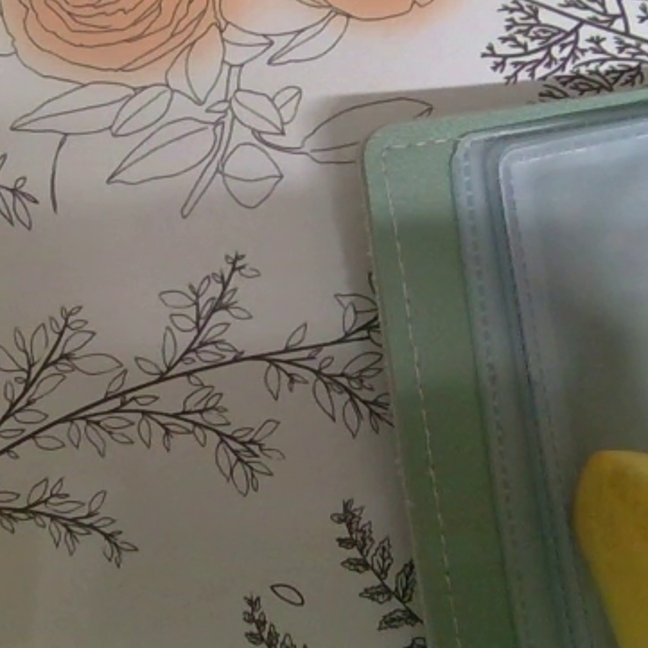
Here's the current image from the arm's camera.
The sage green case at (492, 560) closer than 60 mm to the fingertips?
yes
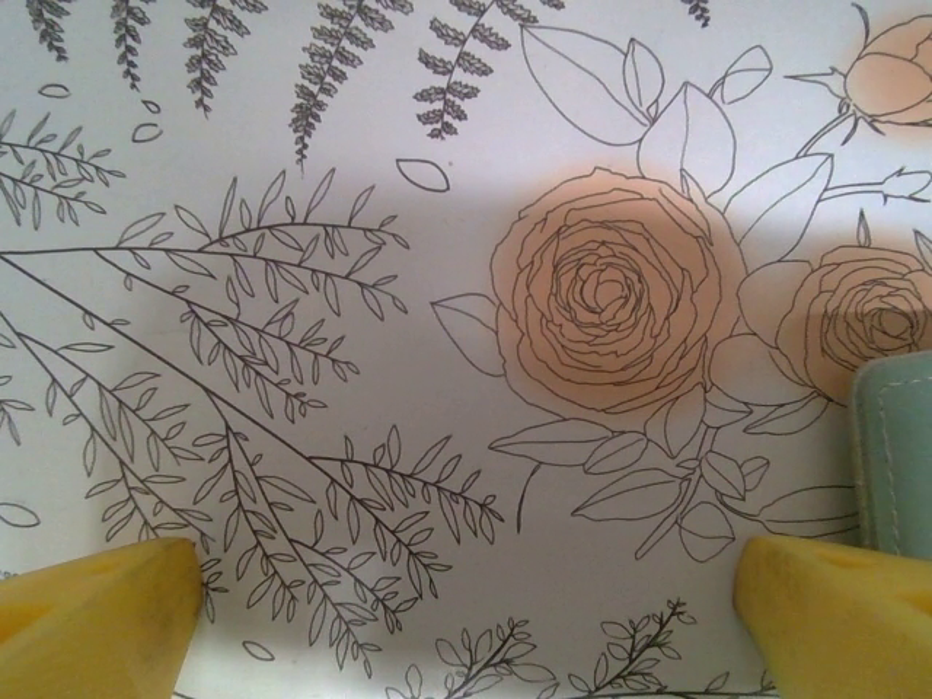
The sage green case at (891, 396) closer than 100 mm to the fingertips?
yes
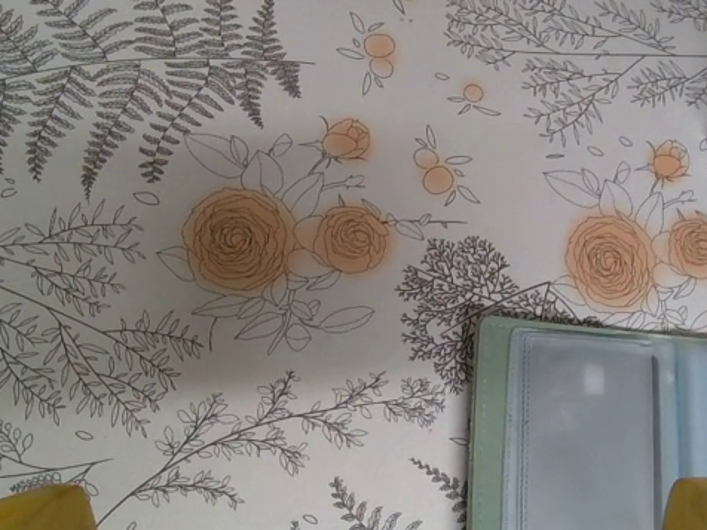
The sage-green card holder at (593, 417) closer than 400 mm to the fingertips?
yes
